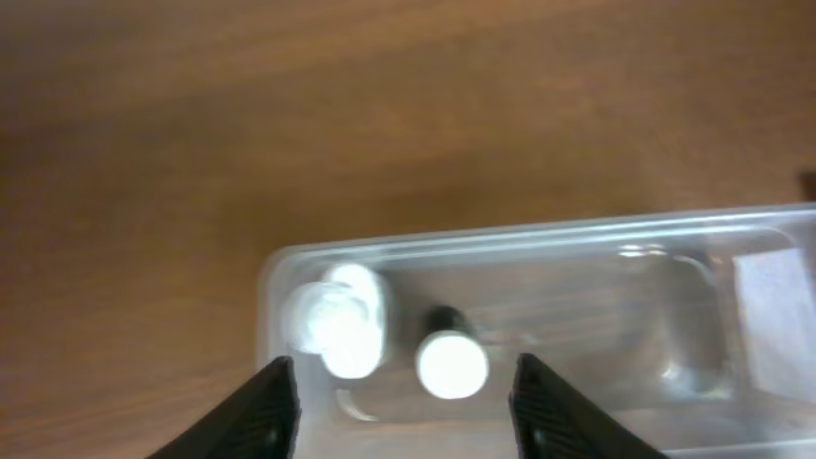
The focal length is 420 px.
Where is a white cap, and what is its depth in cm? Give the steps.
Pixel: (451, 357)
Endpoints: (416, 364), (487, 364)
Size in pixels = 487 − 416 = 71 px
Actual size ≈ 3.4 cm
Depth = focal length × actual size ÷ size in pixels = 420 × 3.4 ÷ 71 = 20.1 cm
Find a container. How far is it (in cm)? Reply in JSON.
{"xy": [655, 304], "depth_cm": 30.8}
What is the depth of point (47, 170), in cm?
36.0
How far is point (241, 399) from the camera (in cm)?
7.2
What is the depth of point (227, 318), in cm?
32.6
